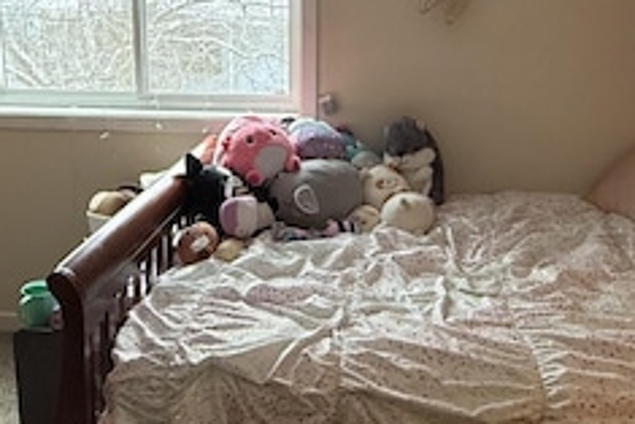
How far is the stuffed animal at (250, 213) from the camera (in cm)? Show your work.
Edges: (218, 216), (274, 216)
Real span ~ 16.0 cm
Span in the image = 274 - 218 = 56 px
Focal length ~ 820 px
Distance = focal length * real span / span in the image = 820 * 16.0 / 56 = 234.3 cm
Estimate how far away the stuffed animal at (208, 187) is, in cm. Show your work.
Edges: (183, 167), (241, 189)
Real span ~ 17.8 cm
Span in the image = sqrt((241 - 183)**2 + (189 - 167)**2) = 62 px
Distance = focal length * real span / span in the image = 820 * 17.8 / 62 = 235.4 cm
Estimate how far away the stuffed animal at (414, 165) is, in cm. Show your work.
Edges: (386, 128), (444, 198)
Real span ~ 30.8 cm
Span in the image = sqrt((444 - 386)**2 + (198 - 128)**2) = 91 px
Distance = focal length * real span / span in the image = 820 * 30.8 / 91 = 277.5 cm
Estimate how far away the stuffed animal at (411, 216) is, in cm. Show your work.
Edges: (379, 213), (436, 213)
Real span ~ 17.1 cm
Span in the image = 436 - 379 = 57 px
Distance = focal length * real span / span in the image = 820 * 17.1 / 57 = 246.0 cm
